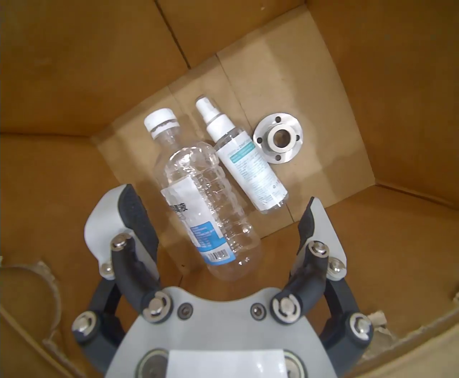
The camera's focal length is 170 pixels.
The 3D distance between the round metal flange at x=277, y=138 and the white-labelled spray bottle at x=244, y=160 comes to 0.056 metres.
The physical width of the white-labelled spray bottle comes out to 0.039 metres.
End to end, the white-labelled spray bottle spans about 0.146 metres.
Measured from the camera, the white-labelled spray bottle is 0.175 metres away.
